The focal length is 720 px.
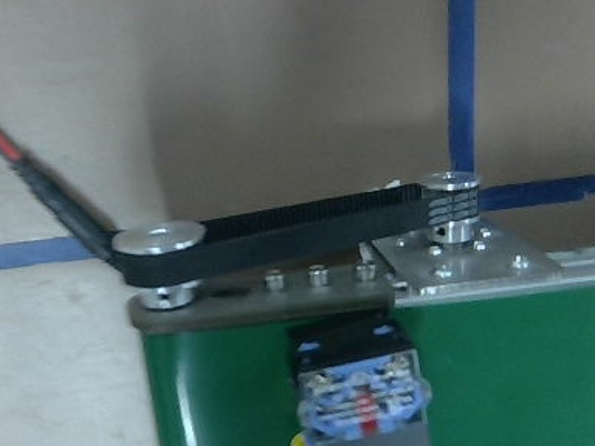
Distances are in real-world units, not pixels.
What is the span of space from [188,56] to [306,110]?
48 mm

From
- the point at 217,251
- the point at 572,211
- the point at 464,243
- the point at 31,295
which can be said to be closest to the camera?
the point at 217,251

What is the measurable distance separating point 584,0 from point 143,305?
19.5 cm

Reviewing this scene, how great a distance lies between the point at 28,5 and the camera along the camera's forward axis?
24.6 centimetres

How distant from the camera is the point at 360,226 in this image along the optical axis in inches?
9.12

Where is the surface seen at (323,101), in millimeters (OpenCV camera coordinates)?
(9, -45, 273)

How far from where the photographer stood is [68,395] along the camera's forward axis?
291 mm

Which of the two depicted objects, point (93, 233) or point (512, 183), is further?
point (512, 183)

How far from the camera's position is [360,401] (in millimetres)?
213

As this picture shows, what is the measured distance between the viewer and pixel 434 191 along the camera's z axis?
0.25m

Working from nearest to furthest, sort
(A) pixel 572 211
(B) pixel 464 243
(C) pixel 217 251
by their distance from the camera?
(C) pixel 217 251 → (B) pixel 464 243 → (A) pixel 572 211

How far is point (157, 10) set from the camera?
0.25 meters

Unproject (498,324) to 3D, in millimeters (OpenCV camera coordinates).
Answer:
(62, 32, 230)

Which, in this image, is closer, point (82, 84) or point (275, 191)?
point (82, 84)

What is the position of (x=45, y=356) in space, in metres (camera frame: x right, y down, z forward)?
(-0.103, 0.055, 0.284)

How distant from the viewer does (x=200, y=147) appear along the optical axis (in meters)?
0.27

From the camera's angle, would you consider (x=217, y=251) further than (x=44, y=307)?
No

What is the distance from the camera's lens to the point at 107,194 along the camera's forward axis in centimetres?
26.9

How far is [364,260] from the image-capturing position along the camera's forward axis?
0.762 feet

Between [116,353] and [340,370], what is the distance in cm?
11.7

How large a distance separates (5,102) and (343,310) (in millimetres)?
143

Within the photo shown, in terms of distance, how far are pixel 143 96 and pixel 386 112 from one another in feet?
0.30

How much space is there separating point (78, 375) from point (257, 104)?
0.13 meters
